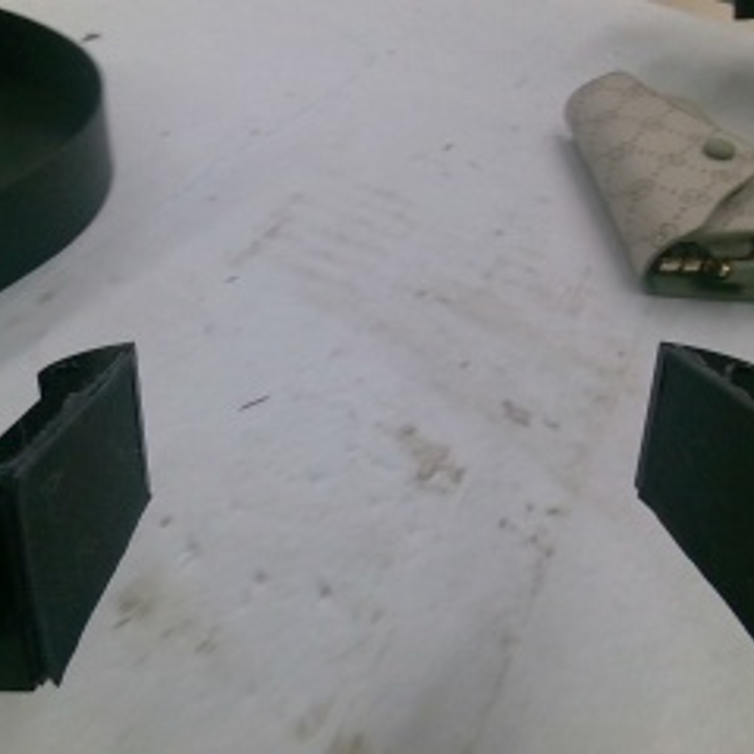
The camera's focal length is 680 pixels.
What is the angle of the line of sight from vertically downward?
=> 44 degrees
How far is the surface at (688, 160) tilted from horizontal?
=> 9 degrees
